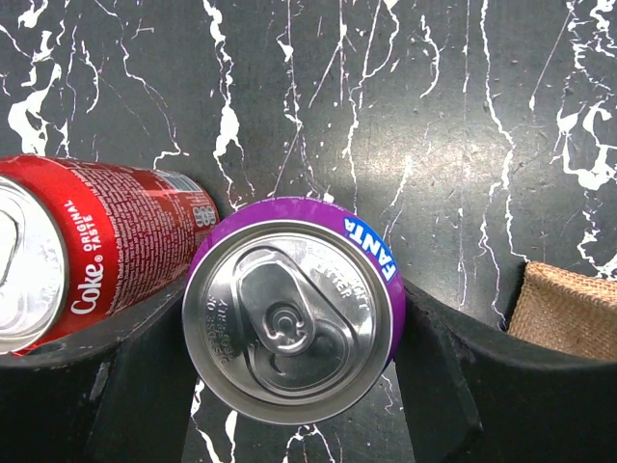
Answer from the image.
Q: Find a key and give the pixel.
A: The camera can't see the key from here.
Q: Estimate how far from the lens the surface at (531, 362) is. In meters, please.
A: 0.065 meters
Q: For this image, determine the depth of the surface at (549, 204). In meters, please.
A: 0.189 meters
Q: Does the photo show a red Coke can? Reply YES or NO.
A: YES
